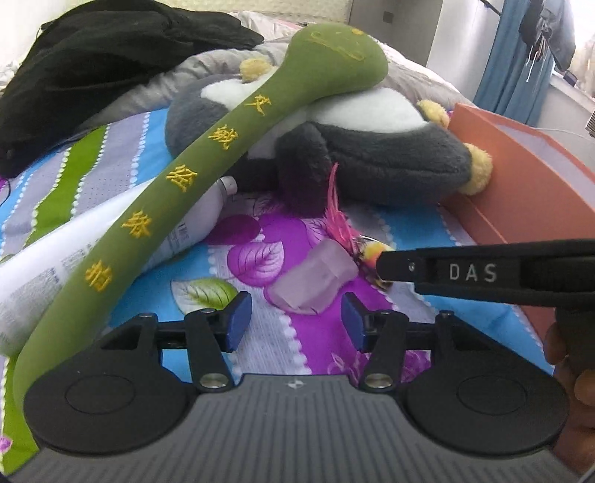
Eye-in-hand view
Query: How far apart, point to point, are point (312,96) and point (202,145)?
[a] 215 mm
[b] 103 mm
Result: b
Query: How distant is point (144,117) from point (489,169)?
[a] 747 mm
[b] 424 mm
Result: b
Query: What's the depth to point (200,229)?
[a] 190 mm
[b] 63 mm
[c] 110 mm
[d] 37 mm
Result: a
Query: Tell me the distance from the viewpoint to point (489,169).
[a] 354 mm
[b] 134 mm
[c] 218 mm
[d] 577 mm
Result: c
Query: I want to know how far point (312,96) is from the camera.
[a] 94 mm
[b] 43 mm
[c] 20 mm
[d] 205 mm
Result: d
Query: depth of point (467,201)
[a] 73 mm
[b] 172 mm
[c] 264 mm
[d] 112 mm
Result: c
